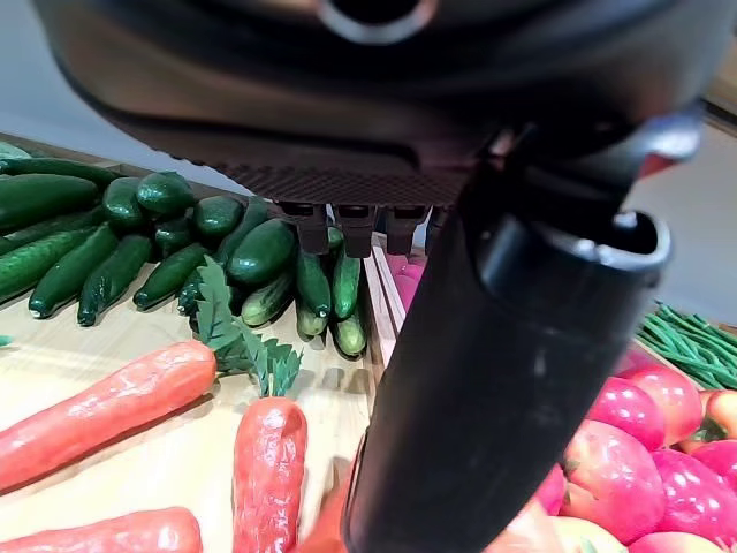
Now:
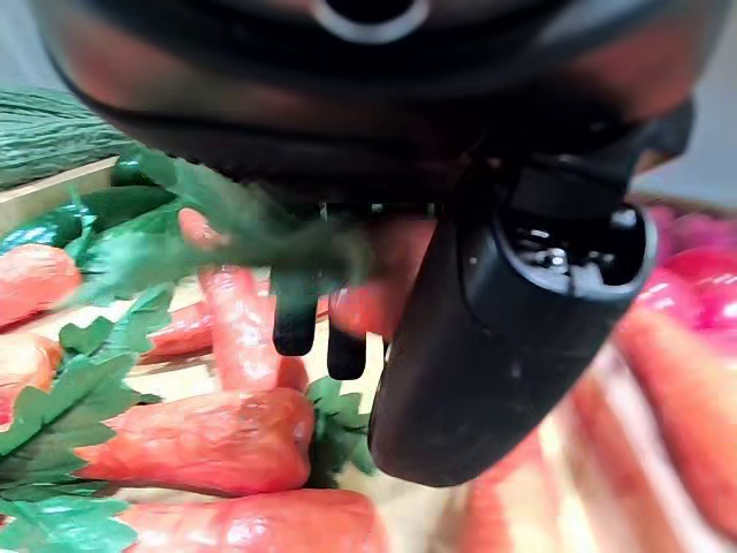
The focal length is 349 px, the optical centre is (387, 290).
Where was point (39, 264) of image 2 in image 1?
out of view
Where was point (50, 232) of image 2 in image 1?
out of view
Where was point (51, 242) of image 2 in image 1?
out of view
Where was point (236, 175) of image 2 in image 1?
on the gripper
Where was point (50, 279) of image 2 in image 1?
out of view
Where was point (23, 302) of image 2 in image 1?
out of view
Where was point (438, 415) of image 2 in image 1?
on the gripper
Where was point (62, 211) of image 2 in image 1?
out of view
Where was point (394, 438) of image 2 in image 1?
on the gripper
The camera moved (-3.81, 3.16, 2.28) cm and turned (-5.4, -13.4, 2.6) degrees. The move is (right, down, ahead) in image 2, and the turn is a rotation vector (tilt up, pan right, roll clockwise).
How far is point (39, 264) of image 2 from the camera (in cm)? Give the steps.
Match in image 1: out of view, so can't triangulate
Estimated depth ≈ 19.9 cm
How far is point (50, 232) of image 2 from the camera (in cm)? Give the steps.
Match in image 1: out of view, so can't triangulate
Estimated depth ≈ 23.8 cm
